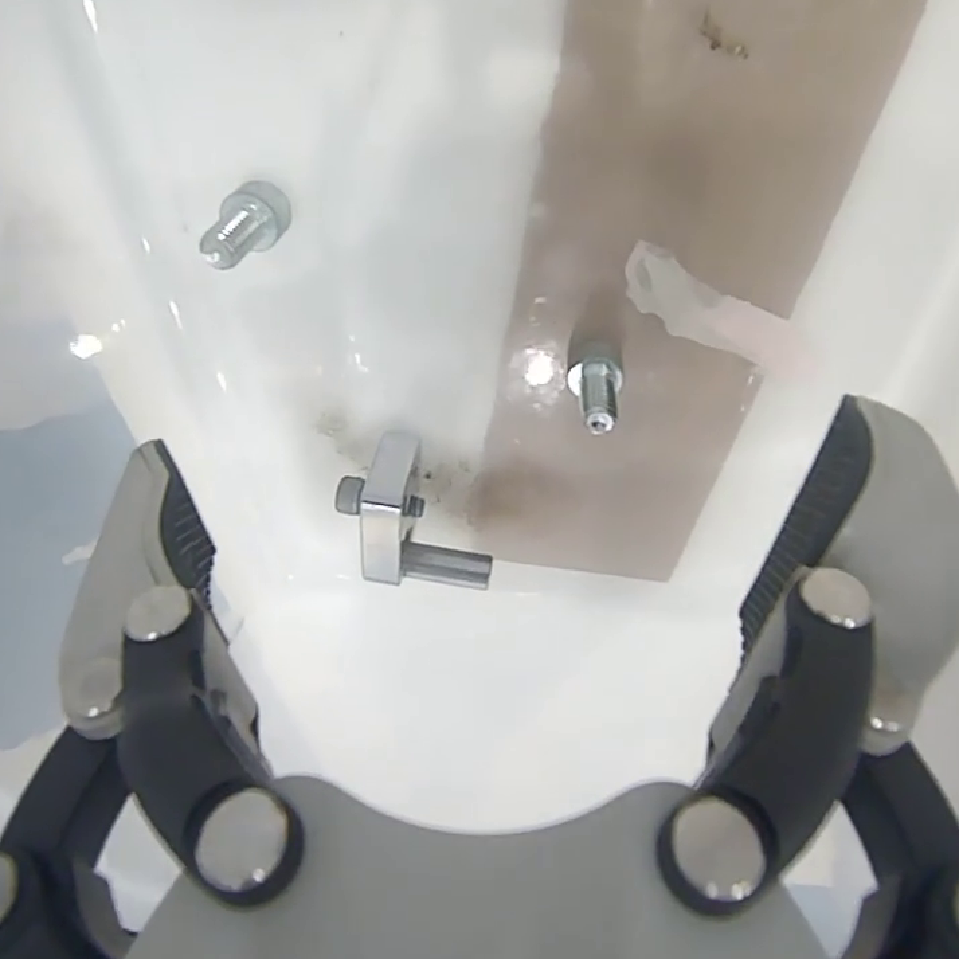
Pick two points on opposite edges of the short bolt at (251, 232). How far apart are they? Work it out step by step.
Real size ~ 1.2 cm
Opposite edges: (221, 202), (268, 249)
Size in the image = sqrt((268 - 221)**2 + (249 - 202)**2) = 66 px
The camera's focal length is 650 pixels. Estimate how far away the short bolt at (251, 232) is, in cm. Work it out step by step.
Depth = focal length * real size / size in the image = 650 * 1.2 / 66 = 11.8 cm
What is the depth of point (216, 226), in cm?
11.9
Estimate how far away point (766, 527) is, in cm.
18.4
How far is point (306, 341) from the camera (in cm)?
15.2
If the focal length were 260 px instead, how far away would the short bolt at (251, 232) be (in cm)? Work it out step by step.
Depth = focal length * real size / size in the image = 260 * 1.2 / 66 = 4.7 cm
